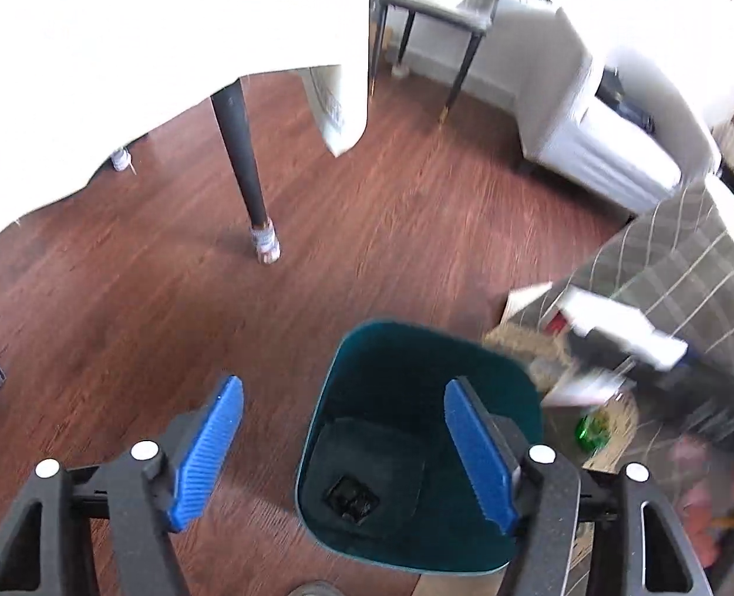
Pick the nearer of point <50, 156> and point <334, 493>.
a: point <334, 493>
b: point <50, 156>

b: point <50, 156>

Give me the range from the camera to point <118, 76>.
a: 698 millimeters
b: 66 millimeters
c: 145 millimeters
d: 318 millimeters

c: 145 millimeters

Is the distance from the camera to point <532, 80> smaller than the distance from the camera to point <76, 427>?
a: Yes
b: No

b: No

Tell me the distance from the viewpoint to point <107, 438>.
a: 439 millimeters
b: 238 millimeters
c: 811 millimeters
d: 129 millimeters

a: 439 millimeters

